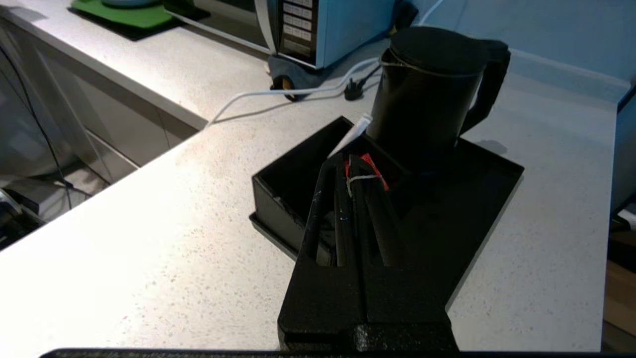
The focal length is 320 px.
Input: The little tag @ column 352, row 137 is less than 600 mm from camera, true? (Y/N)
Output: Y
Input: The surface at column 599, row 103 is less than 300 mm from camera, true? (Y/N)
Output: N
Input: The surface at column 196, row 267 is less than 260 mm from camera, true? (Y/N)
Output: N
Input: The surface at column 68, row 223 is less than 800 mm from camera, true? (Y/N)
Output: Y
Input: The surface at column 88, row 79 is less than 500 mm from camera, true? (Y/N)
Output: N
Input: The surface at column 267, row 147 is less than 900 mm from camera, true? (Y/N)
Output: Y
